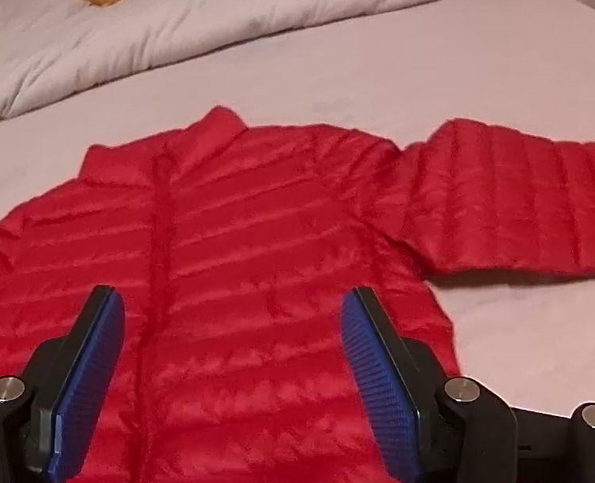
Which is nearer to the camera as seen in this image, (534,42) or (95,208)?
(95,208)

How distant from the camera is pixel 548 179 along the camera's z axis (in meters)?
0.364

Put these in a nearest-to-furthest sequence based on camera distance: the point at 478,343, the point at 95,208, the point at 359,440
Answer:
the point at 359,440, the point at 478,343, the point at 95,208

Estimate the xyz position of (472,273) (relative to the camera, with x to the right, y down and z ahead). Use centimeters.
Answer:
(13.4, 2.7, 35.6)

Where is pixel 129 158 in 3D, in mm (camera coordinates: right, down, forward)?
(-182, -88, 501)

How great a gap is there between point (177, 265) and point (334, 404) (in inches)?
7.24

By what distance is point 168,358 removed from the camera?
322 mm

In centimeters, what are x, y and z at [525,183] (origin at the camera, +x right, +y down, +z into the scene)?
(18.4, -4.0, 36.1)

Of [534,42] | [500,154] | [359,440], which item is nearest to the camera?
[359,440]

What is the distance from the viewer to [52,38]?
78.2cm

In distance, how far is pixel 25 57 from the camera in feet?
2.459

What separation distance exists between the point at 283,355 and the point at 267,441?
2.37 inches

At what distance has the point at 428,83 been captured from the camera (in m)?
0.549

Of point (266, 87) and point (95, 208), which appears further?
point (266, 87)

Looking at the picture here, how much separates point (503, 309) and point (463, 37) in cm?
44.0

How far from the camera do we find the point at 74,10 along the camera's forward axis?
90.9 cm

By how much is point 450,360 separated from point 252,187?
240 mm

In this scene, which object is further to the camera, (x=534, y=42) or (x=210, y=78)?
(x=210, y=78)

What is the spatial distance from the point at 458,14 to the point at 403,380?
0.723 m

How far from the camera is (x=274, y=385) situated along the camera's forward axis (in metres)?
0.300

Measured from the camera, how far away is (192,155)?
1.593 feet

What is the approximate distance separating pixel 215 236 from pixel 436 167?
194mm

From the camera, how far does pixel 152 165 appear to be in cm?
49.2
